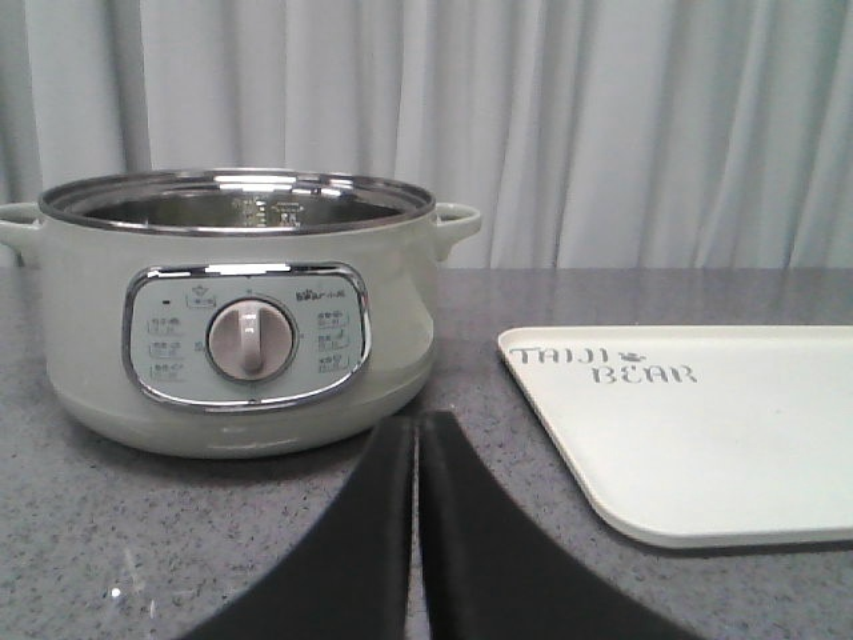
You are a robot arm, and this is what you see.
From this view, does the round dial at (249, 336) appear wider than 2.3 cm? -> Yes.
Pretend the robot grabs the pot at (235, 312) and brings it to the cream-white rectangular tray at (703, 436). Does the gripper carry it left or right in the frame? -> Right.
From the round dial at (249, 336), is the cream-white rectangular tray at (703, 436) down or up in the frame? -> Down.
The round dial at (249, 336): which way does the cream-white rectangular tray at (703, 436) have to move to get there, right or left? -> Left.
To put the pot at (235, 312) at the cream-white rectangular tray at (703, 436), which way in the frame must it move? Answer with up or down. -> Down.
